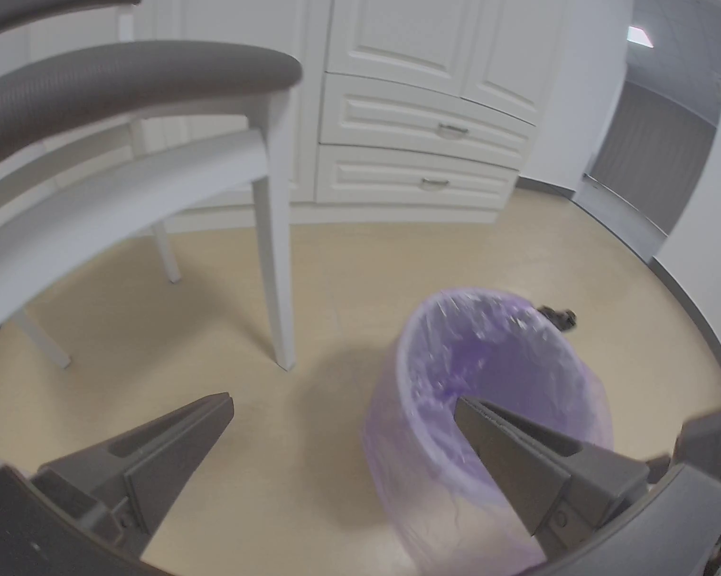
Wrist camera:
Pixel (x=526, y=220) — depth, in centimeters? Pixel (x=526, y=220) is at a depth of 114.8 cm.
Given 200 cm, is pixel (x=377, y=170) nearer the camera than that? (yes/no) yes
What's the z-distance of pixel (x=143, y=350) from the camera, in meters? The distance between the lens and pixel (x=143, y=350) is 0.373 m.
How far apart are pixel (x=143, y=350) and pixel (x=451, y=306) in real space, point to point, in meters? The distance from pixel (x=143, y=350) to pixel (x=451, y=306) is 0.551 m.
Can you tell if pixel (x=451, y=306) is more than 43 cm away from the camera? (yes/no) no
